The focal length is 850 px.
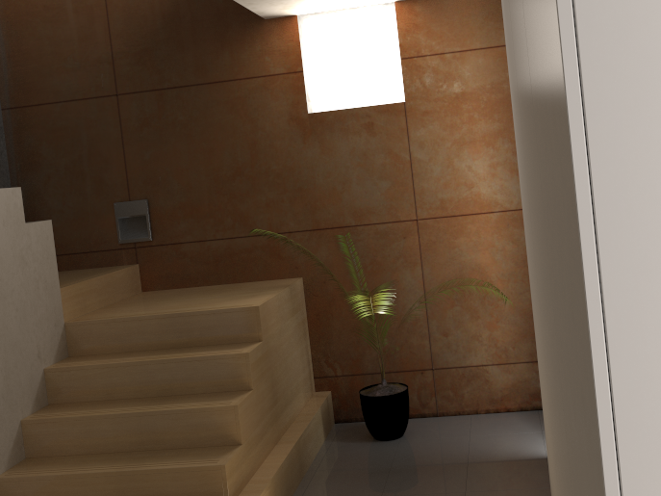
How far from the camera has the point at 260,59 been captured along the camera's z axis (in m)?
5.21

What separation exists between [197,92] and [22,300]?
1.78 m

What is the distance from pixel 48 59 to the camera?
5.47m

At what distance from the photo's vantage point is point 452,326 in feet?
17.0

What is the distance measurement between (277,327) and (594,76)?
3685 millimetres

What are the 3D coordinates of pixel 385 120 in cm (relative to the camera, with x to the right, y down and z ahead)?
(33, -77, 511)

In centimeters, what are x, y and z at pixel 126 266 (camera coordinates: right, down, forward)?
(-128, 11, 544)

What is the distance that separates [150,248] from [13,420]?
5.49ft

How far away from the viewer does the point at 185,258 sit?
544 cm

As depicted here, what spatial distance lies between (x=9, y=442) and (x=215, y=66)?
8.16ft

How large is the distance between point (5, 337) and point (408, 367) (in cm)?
234

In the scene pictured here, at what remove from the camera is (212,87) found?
5291 millimetres

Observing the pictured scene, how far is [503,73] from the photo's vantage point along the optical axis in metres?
4.95

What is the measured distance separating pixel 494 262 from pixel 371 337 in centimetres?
89

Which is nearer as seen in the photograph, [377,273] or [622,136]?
[622,136]

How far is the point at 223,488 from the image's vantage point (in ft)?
12.0

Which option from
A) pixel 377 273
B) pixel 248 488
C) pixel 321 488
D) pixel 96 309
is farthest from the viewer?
pixel 377 273

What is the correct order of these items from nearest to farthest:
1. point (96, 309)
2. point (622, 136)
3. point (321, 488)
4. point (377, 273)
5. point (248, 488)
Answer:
point (622, 136) → point (248, 488) → point (321, 488) → point (96, 309) → point (377, 273)

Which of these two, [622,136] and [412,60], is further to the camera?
[412,60]

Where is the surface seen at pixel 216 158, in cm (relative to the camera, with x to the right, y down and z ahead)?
(-71, -56, 533)

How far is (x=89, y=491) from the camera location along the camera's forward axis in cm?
378

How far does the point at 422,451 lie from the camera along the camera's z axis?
4674mm

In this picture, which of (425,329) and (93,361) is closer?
(93,361)
